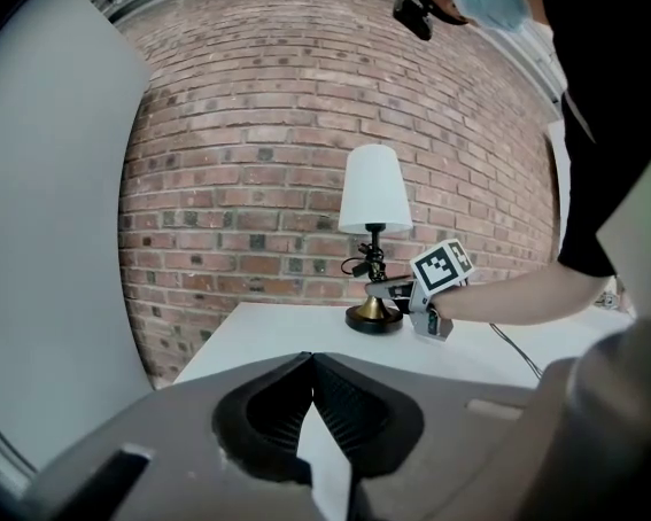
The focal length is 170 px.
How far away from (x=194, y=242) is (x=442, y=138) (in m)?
0.84

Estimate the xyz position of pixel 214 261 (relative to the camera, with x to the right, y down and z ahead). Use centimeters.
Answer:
(-30.5, -0.1, 42.3)

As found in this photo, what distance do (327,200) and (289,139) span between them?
19.6 centimetres

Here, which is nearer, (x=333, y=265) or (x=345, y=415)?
(x=345, y=415)

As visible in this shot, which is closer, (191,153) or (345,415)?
(345,415)

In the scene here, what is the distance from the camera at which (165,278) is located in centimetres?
40.5

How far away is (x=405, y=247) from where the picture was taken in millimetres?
493

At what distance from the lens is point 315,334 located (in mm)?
328

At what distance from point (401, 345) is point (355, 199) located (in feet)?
0.98

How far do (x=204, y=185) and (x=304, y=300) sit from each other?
42.4cm

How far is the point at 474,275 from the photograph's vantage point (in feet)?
1.80

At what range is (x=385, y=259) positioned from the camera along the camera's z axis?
48.9 centimetres

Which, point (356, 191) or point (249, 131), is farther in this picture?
point (249, 131)

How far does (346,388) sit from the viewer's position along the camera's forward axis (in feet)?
0.23

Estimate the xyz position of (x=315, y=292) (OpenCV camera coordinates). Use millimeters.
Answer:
(-28, 88, 472)

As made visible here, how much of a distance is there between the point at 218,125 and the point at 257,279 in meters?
0.46

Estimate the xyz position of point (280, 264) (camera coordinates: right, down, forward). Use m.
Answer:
(-0.119, 0.010, 0.449)

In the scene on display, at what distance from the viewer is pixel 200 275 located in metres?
0.42

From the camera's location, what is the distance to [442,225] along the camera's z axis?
0.50 meters

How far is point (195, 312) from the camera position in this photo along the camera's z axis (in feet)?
1.42

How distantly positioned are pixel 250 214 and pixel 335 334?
0.36 meters

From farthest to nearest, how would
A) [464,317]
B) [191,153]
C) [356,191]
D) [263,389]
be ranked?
[191,153] > [356,191] > [464,317] > [263,389]

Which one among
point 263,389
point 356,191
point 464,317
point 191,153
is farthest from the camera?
point 191,153
